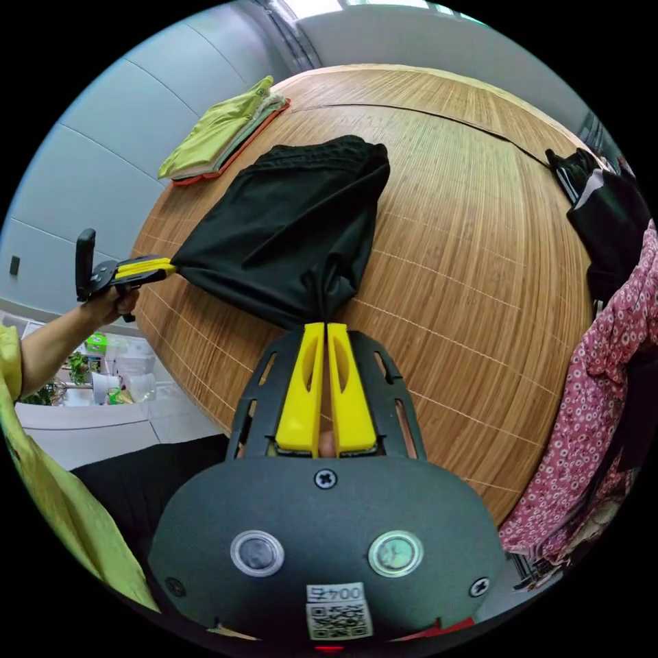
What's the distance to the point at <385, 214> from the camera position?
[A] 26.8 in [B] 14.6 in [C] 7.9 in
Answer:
[C]
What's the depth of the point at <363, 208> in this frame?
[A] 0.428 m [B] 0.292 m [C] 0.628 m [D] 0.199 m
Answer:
[D]
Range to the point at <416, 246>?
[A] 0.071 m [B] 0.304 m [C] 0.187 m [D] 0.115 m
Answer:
[C]
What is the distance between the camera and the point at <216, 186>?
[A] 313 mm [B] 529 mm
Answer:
[A]
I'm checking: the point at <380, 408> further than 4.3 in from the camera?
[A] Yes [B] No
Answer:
[B]
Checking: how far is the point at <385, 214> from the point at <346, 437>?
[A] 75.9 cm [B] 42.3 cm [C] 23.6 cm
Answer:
[C]
